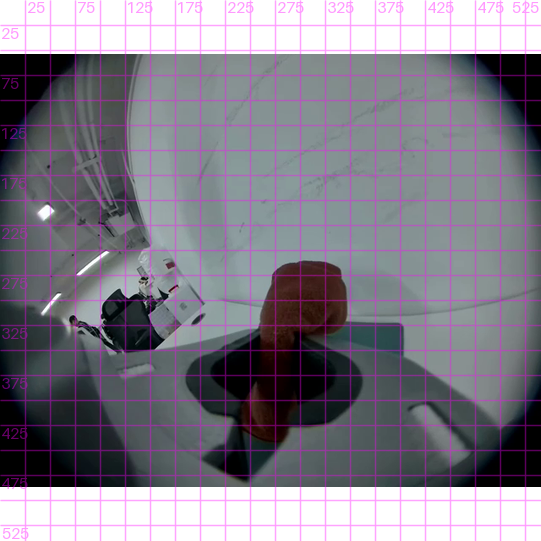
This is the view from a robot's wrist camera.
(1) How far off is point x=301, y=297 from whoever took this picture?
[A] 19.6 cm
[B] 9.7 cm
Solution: [B] 9.7 cm
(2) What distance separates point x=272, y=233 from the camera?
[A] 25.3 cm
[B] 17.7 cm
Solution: [B] 17.7 cm
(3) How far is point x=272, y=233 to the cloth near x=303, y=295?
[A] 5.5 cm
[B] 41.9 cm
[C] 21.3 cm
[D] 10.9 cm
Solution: [D] 10.9 cm
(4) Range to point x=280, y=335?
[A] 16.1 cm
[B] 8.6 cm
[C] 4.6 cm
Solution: [B] 8.6 cm
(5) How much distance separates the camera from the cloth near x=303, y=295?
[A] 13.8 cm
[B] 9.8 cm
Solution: [B] 9.8 cm
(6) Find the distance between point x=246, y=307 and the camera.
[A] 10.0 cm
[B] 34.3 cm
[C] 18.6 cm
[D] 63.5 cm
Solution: [B] 34.3 cm
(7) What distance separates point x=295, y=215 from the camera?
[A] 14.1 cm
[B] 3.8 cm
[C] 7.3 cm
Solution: [A] 14.1 cm
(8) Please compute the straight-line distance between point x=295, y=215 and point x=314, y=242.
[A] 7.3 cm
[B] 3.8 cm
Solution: [B] 3.8 cm
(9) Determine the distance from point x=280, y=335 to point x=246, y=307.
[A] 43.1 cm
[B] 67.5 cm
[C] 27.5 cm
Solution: [C] 27.5 cm
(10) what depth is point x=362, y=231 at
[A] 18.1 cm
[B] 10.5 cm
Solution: [B] 10.5 cm
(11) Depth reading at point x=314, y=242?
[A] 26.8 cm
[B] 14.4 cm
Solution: [B] 14.4 cm
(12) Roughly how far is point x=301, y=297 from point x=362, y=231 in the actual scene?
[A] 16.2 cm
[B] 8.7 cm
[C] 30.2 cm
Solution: [B] 8.7 cm
